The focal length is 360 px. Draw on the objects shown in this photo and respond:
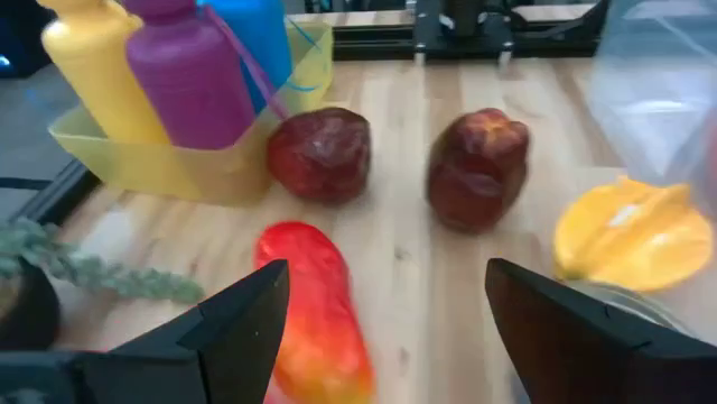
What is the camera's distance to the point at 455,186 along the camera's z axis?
24.8 centimetres

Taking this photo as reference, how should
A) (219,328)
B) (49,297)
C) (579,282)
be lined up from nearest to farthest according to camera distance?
(219,328) → (579,282) → (49,297)

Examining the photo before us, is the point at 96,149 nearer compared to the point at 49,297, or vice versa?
the point at 49,297

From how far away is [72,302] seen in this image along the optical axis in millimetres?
261

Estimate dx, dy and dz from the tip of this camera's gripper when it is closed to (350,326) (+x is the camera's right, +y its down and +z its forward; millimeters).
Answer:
(-16, 43, 77)

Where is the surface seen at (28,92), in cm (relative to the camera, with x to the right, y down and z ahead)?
(-232.7, -78.9, 251.2)

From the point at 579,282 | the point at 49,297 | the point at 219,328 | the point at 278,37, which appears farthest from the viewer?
the point at 278,37

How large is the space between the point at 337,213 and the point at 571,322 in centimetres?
24.0

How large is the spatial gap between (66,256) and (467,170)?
10.62 inches

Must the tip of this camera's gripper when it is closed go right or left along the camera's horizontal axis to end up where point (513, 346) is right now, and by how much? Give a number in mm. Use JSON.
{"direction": "right", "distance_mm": 29}

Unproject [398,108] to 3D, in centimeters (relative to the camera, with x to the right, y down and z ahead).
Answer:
(4.2, -10.9, 40.6)

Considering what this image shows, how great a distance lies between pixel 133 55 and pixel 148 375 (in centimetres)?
25.7

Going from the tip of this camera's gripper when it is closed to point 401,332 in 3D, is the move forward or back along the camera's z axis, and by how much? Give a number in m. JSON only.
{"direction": "forward", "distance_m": 0.119}

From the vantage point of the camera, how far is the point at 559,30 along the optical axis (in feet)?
1.45

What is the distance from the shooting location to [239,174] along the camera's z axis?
288 mm

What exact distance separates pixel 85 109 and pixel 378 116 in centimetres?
28.0

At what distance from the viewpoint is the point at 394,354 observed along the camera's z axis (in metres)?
0.22

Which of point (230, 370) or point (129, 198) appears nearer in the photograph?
point (230, 370)

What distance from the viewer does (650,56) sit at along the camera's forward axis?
0.938 feet

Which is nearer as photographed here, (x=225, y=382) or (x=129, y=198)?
(x=225, y=382)

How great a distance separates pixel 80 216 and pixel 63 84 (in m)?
3.04

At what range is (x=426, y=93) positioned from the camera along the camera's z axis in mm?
422

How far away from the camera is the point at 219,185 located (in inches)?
11.70

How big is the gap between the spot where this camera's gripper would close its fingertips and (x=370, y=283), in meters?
0.15

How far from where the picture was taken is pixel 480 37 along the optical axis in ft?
1.50

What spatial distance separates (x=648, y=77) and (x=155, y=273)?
41.6cm

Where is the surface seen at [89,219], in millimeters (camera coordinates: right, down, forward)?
(-244, 12, 322)
